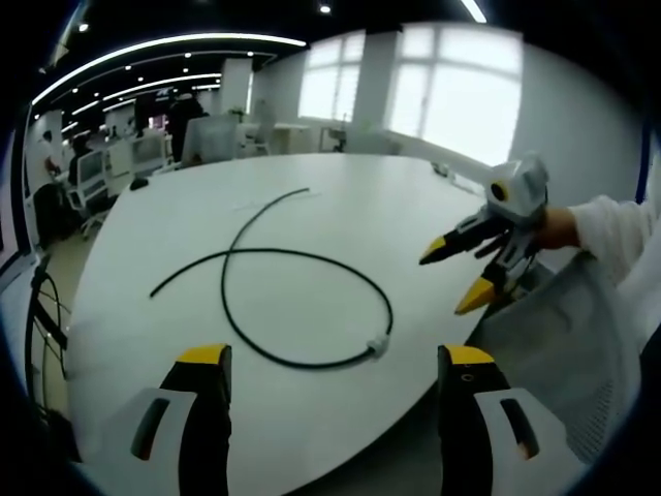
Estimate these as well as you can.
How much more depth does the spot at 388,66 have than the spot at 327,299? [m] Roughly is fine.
1.7
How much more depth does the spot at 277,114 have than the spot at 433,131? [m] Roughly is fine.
2.0
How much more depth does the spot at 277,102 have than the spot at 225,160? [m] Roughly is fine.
2.8
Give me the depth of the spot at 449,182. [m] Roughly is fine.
1.3
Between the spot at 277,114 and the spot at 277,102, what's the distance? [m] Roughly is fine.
0.3
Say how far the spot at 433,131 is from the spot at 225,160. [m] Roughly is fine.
2.2
